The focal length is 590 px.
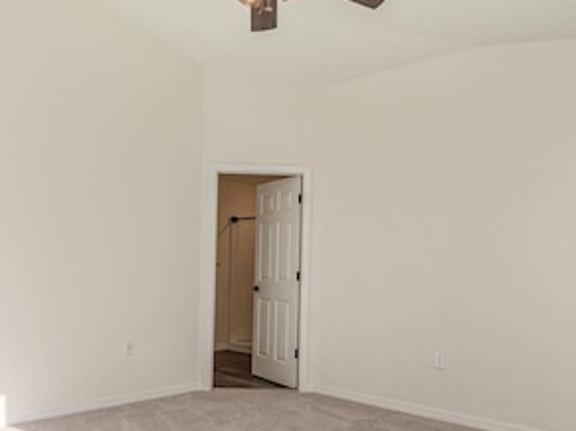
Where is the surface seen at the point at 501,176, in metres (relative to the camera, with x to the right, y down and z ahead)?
(1.58, -0.27, 4.41)

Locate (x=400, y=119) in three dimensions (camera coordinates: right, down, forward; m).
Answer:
(0.95, -0.79, 5.06)

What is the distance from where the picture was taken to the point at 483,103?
454cm

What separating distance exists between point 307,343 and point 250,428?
4.63 ft

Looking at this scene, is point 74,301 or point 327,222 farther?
point 327,222

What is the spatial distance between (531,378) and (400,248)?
144cm

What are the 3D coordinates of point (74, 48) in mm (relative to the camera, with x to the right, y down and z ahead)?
(-1636, -1266, 4665)

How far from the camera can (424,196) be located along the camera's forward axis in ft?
15.9

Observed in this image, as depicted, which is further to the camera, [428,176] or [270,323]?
[270,323]

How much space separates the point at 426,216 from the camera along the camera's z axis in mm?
4810

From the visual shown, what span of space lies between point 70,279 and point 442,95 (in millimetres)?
3257

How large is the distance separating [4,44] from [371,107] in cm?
290

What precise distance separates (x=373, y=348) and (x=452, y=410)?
0.86 meters

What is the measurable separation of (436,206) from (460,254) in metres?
0.44

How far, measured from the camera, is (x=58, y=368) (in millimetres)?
4446

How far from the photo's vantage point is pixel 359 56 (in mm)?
4869

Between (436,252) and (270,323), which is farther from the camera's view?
(270,323)

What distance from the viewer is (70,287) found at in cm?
456

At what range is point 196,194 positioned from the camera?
17.8ft

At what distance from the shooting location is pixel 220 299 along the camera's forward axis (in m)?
7.95

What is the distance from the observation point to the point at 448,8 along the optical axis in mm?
3893
